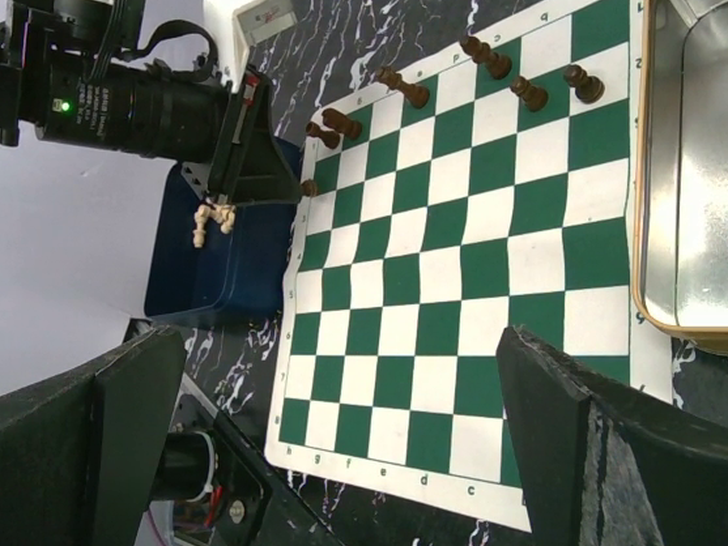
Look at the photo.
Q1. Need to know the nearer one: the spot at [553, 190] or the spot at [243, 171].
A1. The spot at [553, 190].

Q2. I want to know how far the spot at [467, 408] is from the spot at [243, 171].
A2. Approximately 23.6 cm.

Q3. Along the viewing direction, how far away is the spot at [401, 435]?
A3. Approximately 38.6 cm.

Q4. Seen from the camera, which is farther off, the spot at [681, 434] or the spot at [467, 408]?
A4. The spot at [467, 408].

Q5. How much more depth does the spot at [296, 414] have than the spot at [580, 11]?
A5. Approximately 11.8 cm.

